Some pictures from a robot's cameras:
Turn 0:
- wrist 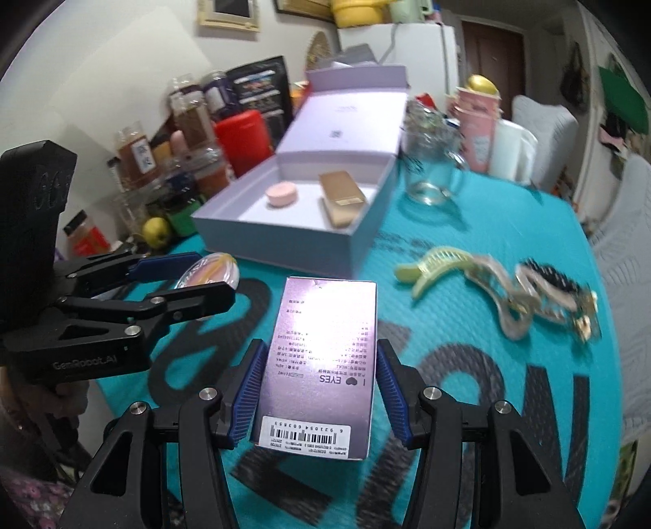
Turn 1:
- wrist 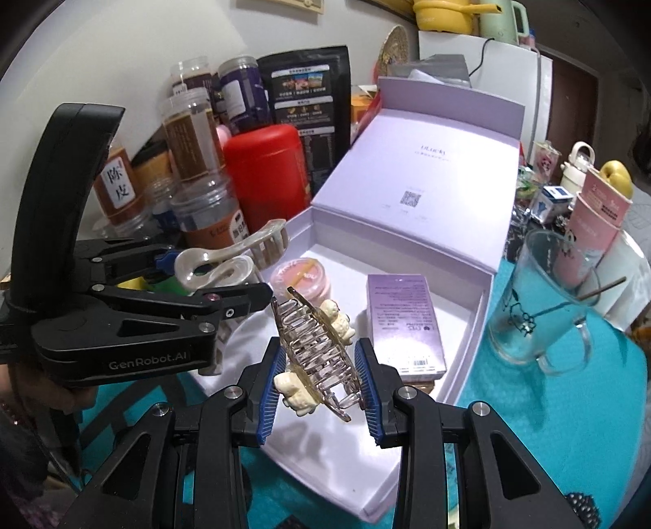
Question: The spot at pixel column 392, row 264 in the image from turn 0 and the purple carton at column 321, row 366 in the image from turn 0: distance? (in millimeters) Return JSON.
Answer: {"result_mm": 180}

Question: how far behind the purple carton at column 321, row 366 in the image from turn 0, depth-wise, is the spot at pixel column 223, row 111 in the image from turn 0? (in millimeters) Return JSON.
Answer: {"result_mm": 287}

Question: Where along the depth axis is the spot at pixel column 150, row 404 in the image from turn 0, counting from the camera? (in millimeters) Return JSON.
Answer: {"result_mm": 171}

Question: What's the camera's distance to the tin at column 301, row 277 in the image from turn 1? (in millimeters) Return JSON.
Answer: {"result_mm": 235}

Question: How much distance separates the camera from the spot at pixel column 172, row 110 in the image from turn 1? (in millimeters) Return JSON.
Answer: {"result_mm": 183}

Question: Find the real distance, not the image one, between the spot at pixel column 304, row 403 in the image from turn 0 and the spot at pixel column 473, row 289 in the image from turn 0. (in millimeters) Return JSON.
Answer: {"result_mm": 203}

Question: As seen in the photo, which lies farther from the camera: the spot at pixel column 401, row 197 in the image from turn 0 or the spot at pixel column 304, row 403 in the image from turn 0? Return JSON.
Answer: {"result": "spot at pixel column 401, row 197 in the image from turn 0"}

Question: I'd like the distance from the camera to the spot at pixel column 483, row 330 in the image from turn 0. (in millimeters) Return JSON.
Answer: {"result_mm": 182}

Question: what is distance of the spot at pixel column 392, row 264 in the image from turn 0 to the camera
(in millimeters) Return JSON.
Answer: {"result_mm": 253}

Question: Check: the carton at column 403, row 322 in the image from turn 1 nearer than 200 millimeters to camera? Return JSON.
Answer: {"result": true}

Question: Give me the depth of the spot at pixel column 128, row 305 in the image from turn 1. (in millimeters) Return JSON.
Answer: {"result_mm": 85}

